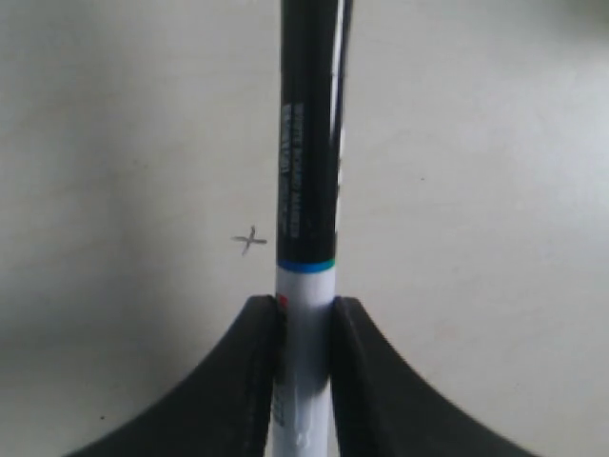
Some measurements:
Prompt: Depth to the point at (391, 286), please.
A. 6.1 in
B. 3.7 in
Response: A

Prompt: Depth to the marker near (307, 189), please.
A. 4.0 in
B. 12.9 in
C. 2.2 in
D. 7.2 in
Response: A

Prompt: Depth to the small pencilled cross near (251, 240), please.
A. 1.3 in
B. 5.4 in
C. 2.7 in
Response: B

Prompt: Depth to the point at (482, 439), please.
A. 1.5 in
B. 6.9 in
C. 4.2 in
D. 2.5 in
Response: D

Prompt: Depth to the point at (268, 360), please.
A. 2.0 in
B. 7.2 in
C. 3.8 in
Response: C

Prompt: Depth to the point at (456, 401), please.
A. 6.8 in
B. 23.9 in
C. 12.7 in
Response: A

